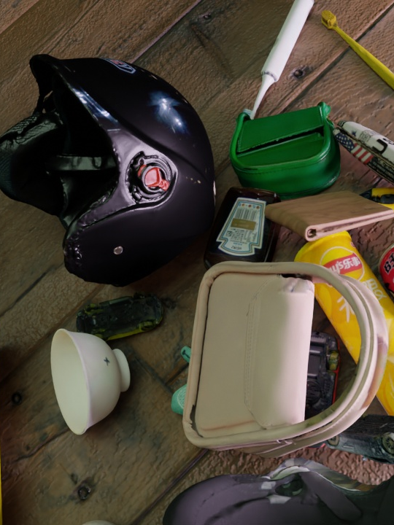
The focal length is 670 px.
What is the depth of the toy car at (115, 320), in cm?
80.5
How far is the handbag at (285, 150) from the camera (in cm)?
83.1
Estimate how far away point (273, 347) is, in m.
0.588
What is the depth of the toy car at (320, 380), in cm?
70.2
